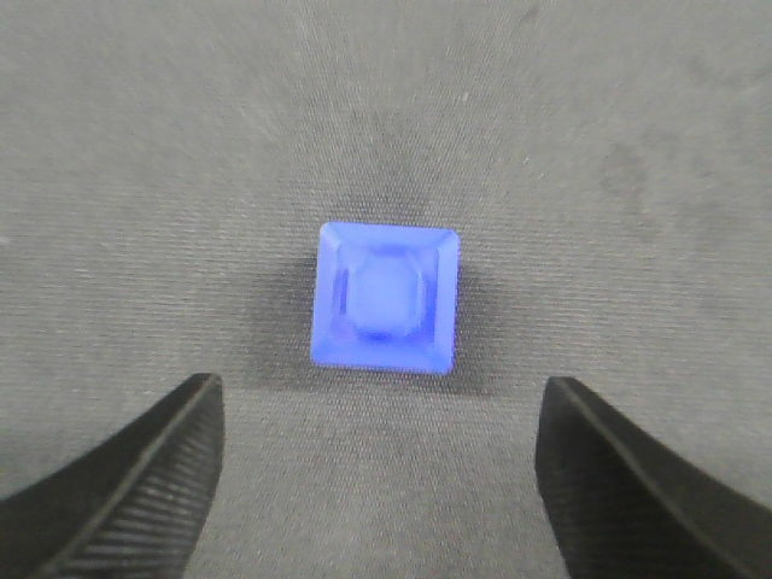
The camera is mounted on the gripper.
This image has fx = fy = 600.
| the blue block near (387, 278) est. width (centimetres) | 4.7 |
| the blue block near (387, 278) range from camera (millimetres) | 178 |
